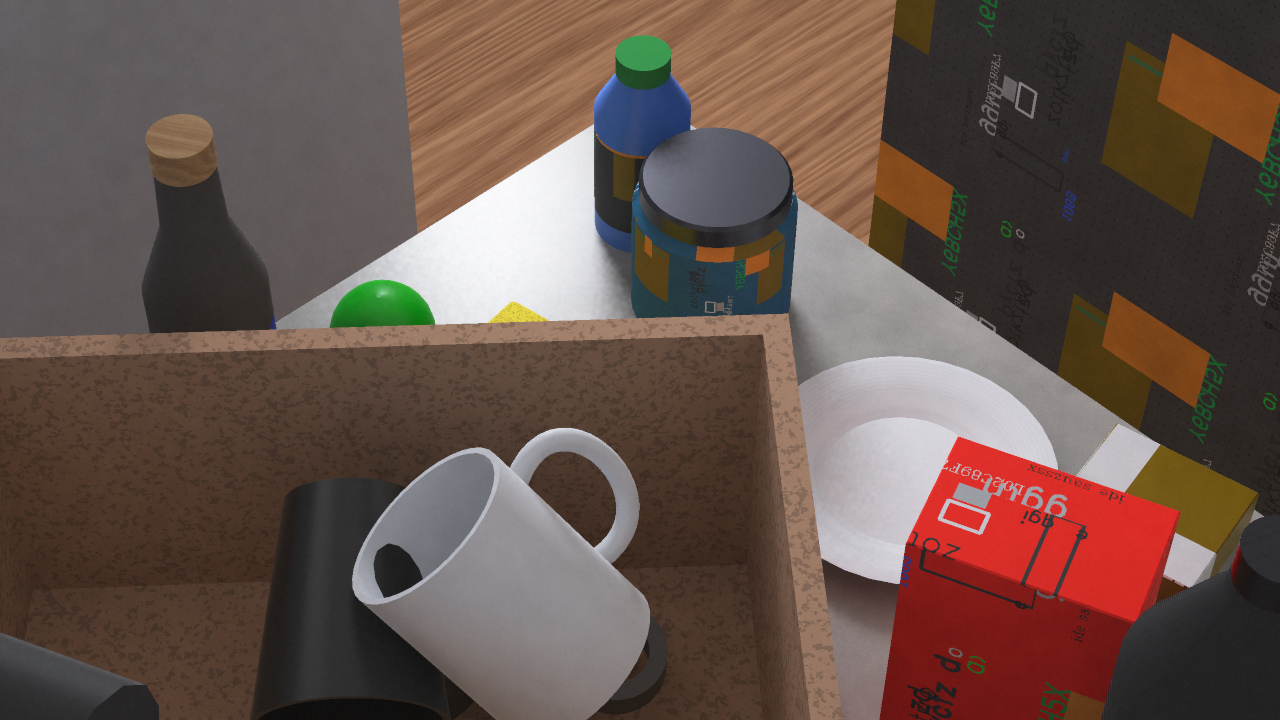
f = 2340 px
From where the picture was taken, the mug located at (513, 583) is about 943 millimeters away.
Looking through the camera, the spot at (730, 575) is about 1169 millimeters away.
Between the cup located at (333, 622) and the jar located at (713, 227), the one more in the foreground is the cup.
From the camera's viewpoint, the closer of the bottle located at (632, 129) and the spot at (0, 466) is the spot at (0, 466).
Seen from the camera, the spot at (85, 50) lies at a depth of 1430 millimeters.
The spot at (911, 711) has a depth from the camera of 1034 millimeters.
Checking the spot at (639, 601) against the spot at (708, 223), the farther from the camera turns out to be the spot at (708, 223).
